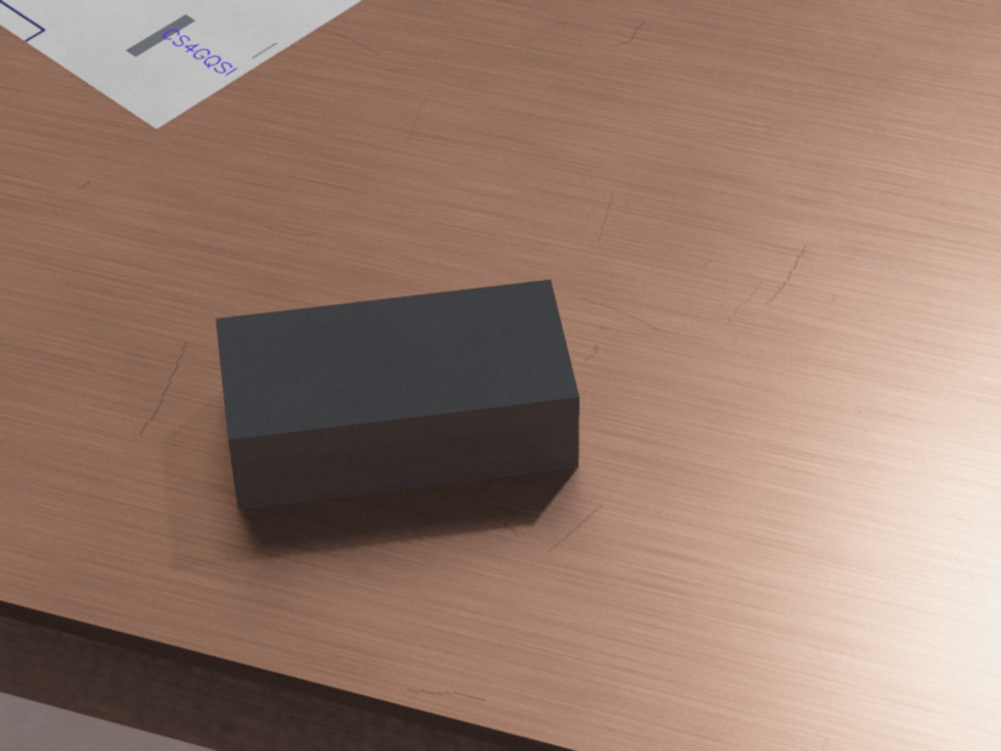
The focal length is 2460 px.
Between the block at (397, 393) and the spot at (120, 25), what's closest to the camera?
the block at (397, 393)
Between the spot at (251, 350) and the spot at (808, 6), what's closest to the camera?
the spot at (251, 350)
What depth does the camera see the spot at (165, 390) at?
0.504 m
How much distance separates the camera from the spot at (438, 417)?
0.471 m
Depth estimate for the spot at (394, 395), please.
0.474 m
